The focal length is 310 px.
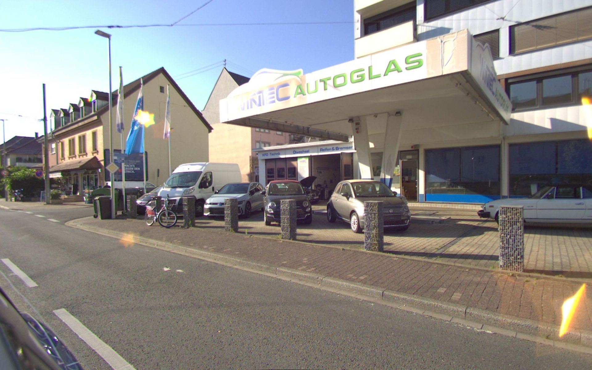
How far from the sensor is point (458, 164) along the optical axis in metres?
15.4

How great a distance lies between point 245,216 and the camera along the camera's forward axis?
12397 millimetres

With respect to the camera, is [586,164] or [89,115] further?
[89,115]

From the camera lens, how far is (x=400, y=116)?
11.4 m

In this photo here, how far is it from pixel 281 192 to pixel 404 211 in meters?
4.28

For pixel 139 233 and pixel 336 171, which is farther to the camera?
pixel 336 171

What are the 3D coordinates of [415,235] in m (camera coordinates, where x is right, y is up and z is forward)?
(3.27, -1.32, 8.12)

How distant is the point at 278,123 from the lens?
12.7m

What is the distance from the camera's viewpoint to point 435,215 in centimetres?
1253

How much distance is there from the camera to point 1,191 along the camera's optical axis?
1562 inches

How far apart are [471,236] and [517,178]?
831 centimetres

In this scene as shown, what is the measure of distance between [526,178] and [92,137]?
3321 cm

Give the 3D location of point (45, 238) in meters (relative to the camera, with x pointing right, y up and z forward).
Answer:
(-7.79, -1.69, 9.74)

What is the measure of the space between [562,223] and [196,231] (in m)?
10.4

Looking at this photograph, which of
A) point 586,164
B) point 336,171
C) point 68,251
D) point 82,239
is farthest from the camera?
point 336,171

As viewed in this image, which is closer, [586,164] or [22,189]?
[586,164]

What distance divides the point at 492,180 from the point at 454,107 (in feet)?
18.2

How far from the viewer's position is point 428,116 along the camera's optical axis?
12.5m

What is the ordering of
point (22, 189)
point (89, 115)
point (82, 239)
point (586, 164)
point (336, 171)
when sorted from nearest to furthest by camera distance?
point (82, 239), point (586, 164), point (336, 171), point (89, 115), point (22, 189)

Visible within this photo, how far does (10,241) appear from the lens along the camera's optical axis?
9325 millimetres

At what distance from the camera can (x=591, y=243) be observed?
662 cm

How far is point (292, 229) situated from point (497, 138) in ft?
39.6

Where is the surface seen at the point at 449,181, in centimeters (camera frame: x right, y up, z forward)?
(807, 10, 1571)
